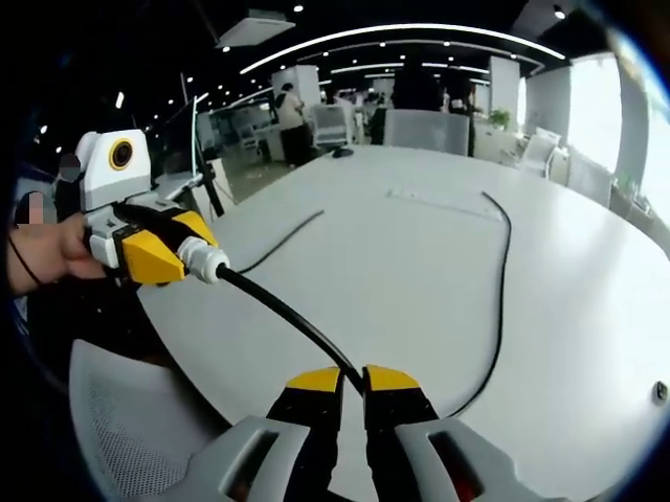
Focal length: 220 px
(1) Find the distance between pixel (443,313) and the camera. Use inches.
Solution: ~11.0 inches
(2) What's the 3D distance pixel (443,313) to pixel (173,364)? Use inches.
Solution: ~17.2 inches
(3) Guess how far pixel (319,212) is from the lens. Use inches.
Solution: ~20.9 inches
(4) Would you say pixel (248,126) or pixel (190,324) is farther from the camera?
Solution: Pixel (248,126)
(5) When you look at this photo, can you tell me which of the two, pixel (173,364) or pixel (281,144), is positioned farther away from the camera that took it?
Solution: Pixel (281,144)
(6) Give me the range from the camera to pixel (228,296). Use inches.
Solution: ~13.6 inches
